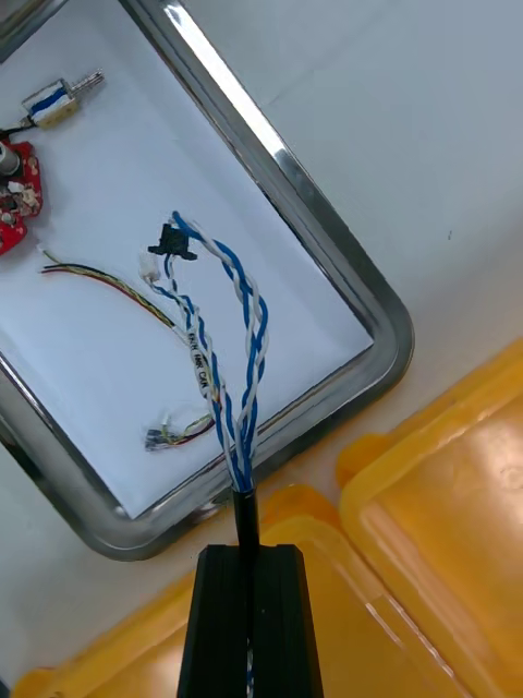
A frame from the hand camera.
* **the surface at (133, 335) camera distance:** 297 millimeters.
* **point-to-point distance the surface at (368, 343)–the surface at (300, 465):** 98 millimeters.
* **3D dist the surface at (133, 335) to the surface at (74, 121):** 147 millimeters.
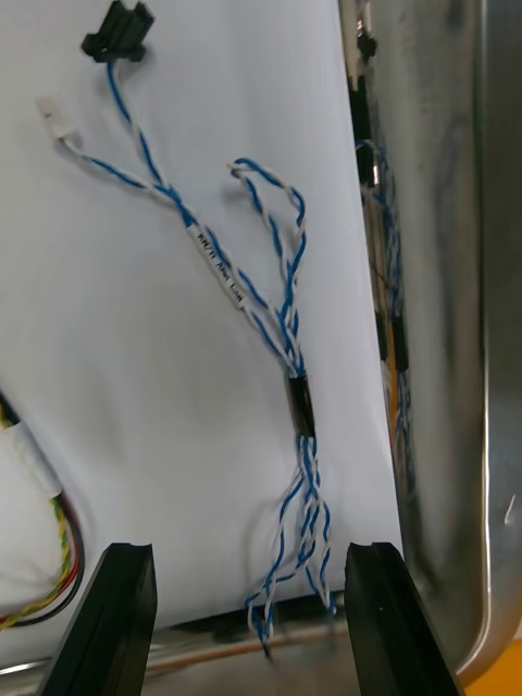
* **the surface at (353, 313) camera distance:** 116 millimeters.
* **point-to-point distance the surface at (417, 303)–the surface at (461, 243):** 23 millimeters.
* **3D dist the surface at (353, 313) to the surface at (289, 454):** 46 millimeters.
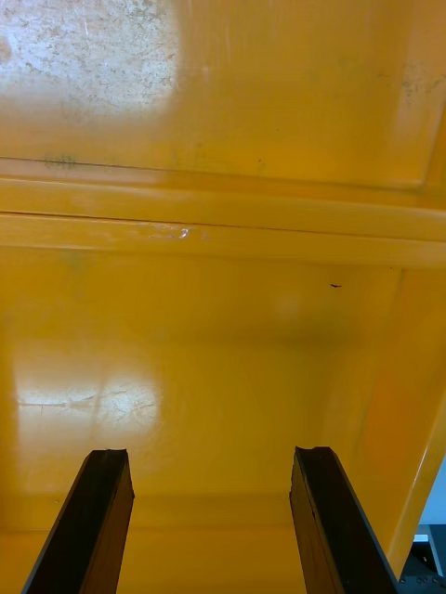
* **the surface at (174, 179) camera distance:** 212 millimeters.
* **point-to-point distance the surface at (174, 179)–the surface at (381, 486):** 273 millimeters.
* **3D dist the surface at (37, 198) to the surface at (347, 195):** 169 millimeters.
